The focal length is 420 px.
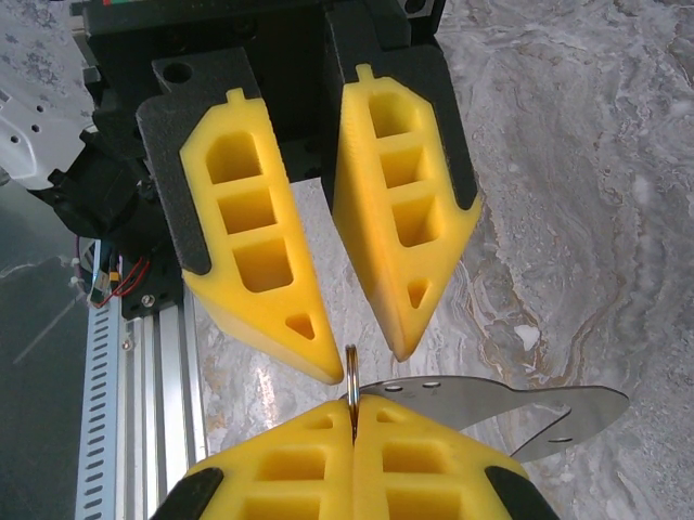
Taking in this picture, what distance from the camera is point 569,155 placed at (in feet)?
1.387

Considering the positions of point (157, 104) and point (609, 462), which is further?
point (609, 462)

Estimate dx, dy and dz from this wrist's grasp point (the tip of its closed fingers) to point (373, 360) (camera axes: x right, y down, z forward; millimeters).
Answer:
(21, 52, 277)

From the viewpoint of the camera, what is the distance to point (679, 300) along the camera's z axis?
0.330 m

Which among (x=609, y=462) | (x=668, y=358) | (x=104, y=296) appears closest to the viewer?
(x=609, y=462)

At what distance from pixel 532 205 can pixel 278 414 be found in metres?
0.306

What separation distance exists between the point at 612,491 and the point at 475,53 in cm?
48.8

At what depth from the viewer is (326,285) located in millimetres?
421

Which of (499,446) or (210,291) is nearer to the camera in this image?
(210,291)

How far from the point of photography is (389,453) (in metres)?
0.071

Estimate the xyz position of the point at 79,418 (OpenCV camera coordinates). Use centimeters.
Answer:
(-26.9, 15.9, 42.0)

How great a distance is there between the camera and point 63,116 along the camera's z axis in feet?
1.236

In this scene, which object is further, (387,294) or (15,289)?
(15,289)

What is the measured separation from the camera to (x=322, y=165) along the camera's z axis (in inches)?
5.62

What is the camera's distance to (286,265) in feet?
0.314

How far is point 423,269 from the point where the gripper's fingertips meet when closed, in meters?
0.037

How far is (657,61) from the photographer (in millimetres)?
453

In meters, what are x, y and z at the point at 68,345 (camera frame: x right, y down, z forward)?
(-0.313, 0.095, 0.470)

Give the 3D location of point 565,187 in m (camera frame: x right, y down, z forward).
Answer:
(0.209, -0.070, 0.406)

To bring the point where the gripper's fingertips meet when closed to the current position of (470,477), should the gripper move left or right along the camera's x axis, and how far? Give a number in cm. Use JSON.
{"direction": "right", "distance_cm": 1.6}

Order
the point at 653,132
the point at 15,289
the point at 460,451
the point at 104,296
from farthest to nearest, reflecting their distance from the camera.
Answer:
the point at 15,289
the point at 104,296
the point at 653,132
the point at 460,451

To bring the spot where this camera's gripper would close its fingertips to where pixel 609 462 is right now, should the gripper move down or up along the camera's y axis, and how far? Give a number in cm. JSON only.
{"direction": "down", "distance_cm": 10.5}

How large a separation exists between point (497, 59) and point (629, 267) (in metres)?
0.307

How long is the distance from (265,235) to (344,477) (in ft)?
0.157

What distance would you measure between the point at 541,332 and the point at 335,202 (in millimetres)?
279

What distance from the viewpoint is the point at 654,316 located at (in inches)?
12.96

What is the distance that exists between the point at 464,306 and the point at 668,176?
0.739ft
